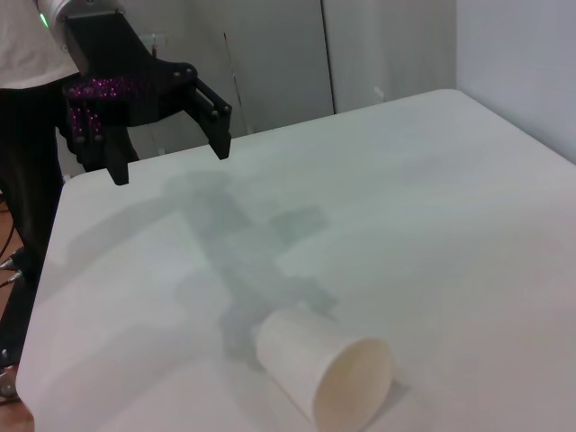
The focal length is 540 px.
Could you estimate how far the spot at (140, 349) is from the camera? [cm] 48cm or so.
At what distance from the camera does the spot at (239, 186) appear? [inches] I'd estimate 27in.
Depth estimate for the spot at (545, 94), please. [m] That's 0.67m.
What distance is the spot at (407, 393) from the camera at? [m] The camera is 0.41m from the spot at (407, 393).
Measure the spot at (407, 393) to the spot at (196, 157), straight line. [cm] Around 48cm.
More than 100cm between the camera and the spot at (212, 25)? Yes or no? yes
